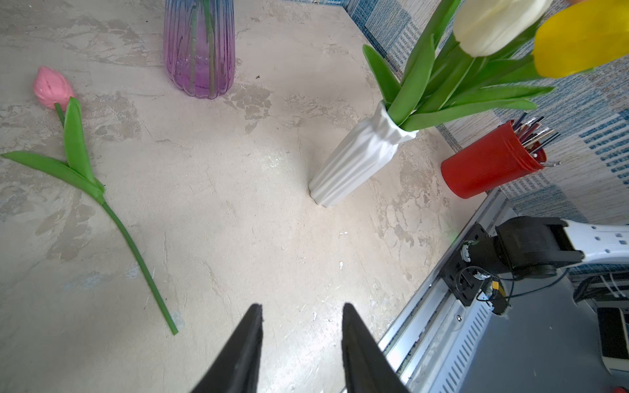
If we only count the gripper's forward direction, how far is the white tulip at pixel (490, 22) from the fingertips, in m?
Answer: Around 0.090 m forward.
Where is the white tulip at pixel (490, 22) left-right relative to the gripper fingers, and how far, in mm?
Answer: About 106 mm to the right.
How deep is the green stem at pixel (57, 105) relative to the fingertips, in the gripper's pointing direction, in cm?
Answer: The green stem at pixel (57, 105) is 21.7 cm ahead.
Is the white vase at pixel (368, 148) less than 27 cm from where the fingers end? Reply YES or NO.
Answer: YES.
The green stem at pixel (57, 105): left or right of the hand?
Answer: Left for the green stem at pixel (57, 105).
